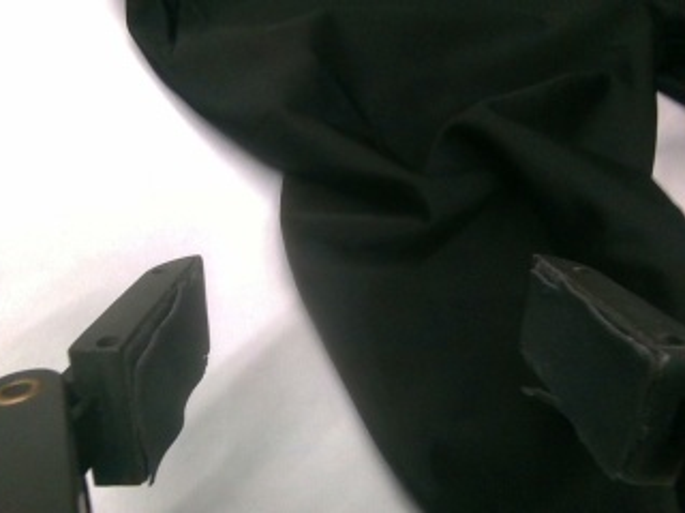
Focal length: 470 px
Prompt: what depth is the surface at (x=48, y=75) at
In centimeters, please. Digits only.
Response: 17.0

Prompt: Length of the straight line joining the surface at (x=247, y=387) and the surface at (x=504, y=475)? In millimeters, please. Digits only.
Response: 68

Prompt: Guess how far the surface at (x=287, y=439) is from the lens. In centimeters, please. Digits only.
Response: 12.3

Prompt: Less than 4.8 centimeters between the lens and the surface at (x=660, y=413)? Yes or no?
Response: No.

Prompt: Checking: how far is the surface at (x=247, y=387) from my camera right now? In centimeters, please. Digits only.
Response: 12.8

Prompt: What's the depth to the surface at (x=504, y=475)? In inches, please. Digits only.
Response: 4.1

